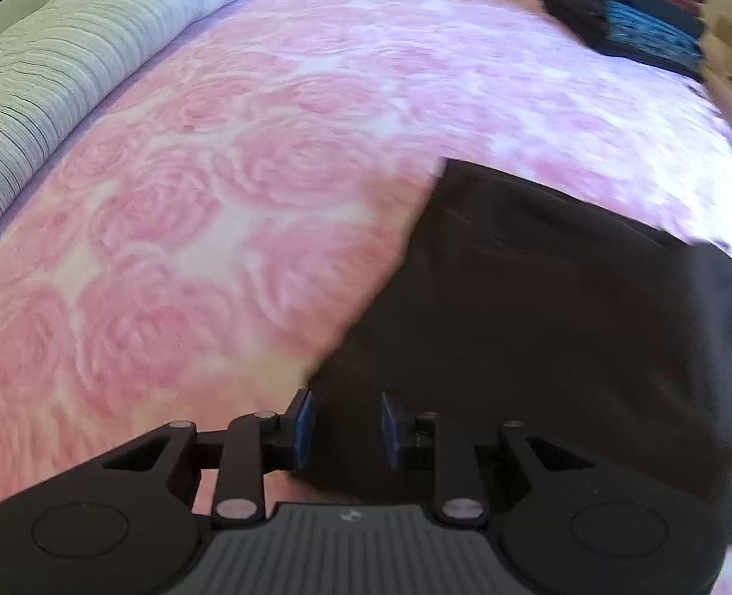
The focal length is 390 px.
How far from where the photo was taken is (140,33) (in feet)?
1.312

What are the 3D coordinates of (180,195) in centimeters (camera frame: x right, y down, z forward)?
(-15.5, -8.7, 29.2)

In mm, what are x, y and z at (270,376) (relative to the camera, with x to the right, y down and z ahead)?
(-55, 46, 216)

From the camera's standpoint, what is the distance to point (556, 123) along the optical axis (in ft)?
1.137

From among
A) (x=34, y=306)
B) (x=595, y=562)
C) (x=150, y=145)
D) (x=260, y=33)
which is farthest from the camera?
(x=260, y=33)

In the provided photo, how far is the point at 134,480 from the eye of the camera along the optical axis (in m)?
0.060

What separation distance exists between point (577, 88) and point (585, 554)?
529mm

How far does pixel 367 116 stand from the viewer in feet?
1.111

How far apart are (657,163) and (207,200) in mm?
468

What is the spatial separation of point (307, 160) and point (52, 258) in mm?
252

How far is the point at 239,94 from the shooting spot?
0.369 m

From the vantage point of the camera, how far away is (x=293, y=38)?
446 mm

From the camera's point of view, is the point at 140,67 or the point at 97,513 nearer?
the point at 97,513

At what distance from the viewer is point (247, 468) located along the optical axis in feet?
0.245

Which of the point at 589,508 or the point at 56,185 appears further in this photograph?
the point at 56,185

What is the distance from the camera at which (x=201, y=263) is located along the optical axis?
0.842 ft

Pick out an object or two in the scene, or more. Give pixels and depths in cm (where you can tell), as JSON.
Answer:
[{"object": "pink rose-patterned bedspread", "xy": [203, 207], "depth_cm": 28.3}, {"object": "dark brown garment", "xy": [555, 306]}, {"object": "grey striped bolster", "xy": [21, 88]}]

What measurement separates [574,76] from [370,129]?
33.7 cm
